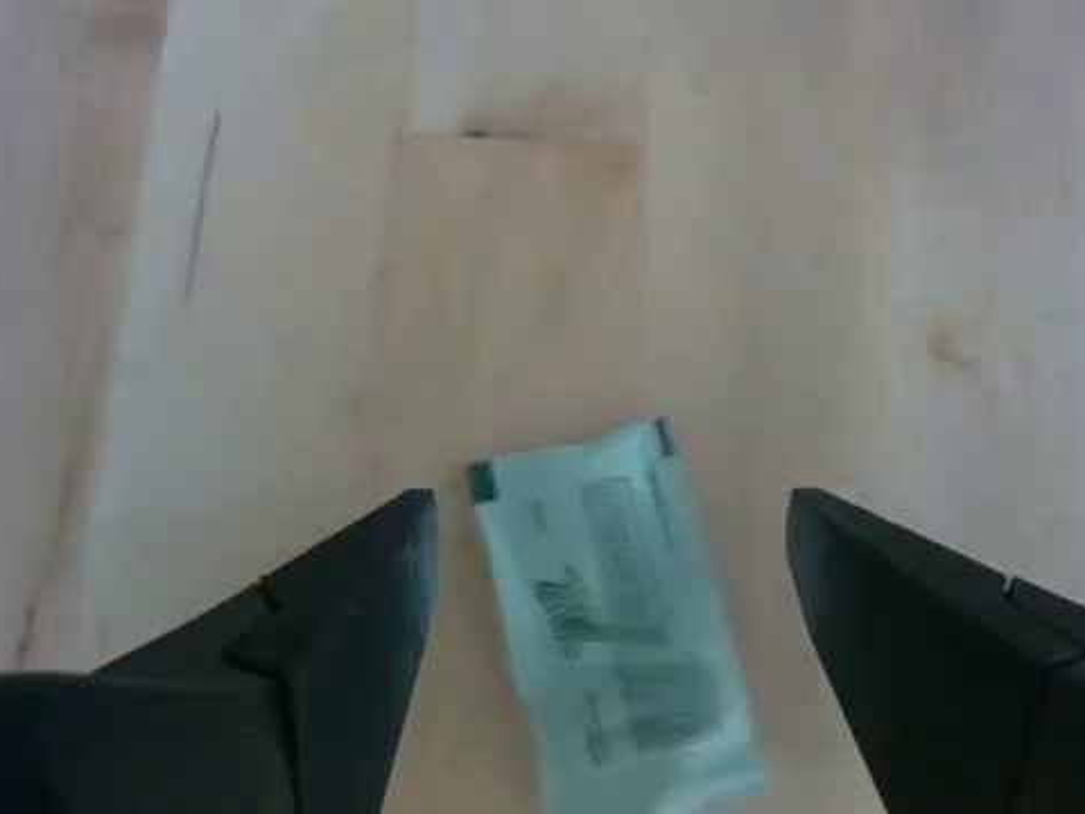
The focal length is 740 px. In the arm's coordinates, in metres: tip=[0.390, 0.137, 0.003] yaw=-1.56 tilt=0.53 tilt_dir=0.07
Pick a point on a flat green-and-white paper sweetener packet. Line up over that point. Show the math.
Flat green-and-white paper sweetener packet: at (611, 611)
Spot straight below the gripper: (628, 529)
Offset right in the image ≈ -0.003 m
Offset up in the image ≈ -0.013 m
Image right, in the arm's axes = (cos(yaw), sin(yaw)) = (cos(-1.56), sin(-1.56)) = (0.011, -1.000)
Image up, in the arm's axes = (-sin(yaw), cos(yaw)) = (1.000, 0.011)
Move = offset right × image right + offset up × image up = -0.003 × (0.011, -1.000) + (-0.013) × (1.000, 0.011) = (-0.013, 0.003) m
Target = tip + move = (0.390, 0.137) + (-0.013, 0.003) = (0.377, 0.140) m
Distance to move = √((-0.013)² + 0.003²) = 0.013 m
Lined up before the move (within 0.02 m)? 0.013 < 0.02, so yes
